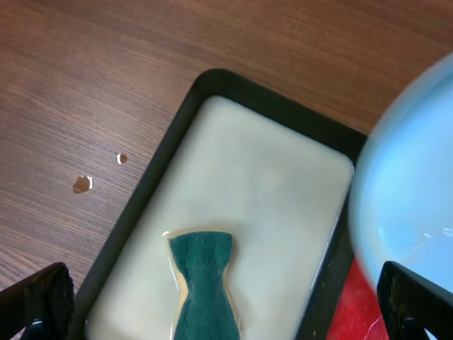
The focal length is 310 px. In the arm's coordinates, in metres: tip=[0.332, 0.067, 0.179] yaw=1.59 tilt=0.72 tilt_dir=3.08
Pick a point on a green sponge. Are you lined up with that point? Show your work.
Green sponge: pixel (201, 248)
Going straight down, the gripper lands at: (208, 263)
Gap right in the image ≈ -0.006 m
Gap up in the image ≈ 0.012 m
Image right, in the arm's axes = (cos(yaw), sin(yaw)) = (cos(1.59), sin(1.59)) = (-0.019, 1.000)
Image up, in the arm's axes = (-sin(yaw), cos(yaw)) = (-1.000, -0.019)
Move = gap right · image right + gap up · image up = -0.006 · (-0.019, 1.000) + 0.012 · (-1.000, -0.019) = (-0.012, -0.006) m
Goal = tip + move = (0.332, 0.067) + (-0.012, -0.006) = (0.320, 0.061) m
Length of the move = √((-0.012)² + (-0.006)²) = 0.013 m
Lined up (within 0.02 m)? 0.013 < 0.02, so yes
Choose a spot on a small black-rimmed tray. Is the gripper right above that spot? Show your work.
Small black-rimmed tray: pixel (249, 173)
Going straight down, the gripper lands at: (208, 263)
Gap right in the image ≈ 0.039 m
Gap up in the image ≈ 0.085 m
Image right, in the arm's axes = (cos(yaw), sin(yaw)) = (cos(1.59), sin(1.59)) = (-0.019, 1.000)
Image up, in the arm's axes = (-sin(yaw), cos(yaw)) = (-1.000, -0.019)
Move = gap right · image right + gap up · image up = 0.039 · (-0.019, 1.000) + 0.085 · (-1.000, -0.019) = (-0.086, 0.037) m
Goal = tip + move = (0.332, 0.067) + (-0.086, 0.037) = (0.246, 0.104) m
Length of the move = √((-0.086)² + 0.037²) = 0.094 m
Lined up (within 0.02 m)? 0.094 ≥ 0.02, so no
